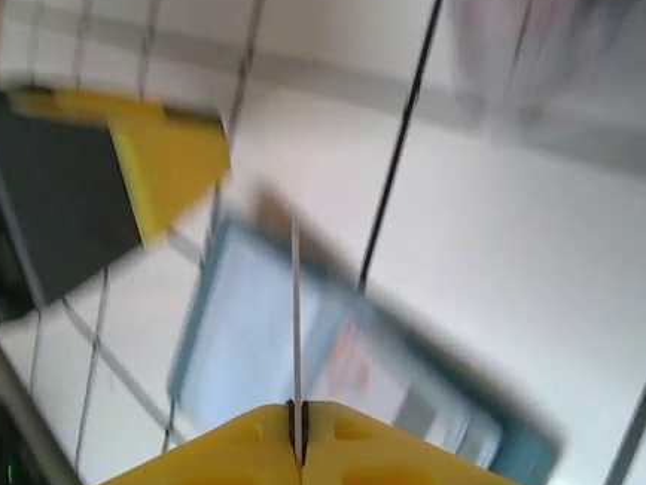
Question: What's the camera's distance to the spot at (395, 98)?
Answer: The spot at (395, 98) sits about 21.1 cm away.

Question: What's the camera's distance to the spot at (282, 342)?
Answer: The spot at (282, 342) sits about 25.5 cm away.

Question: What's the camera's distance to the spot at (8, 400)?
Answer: The spot at (8, 400) sits about 50.8 cm away.

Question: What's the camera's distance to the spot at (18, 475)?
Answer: The spot at (18, 475) sits about 45.8 cm away.

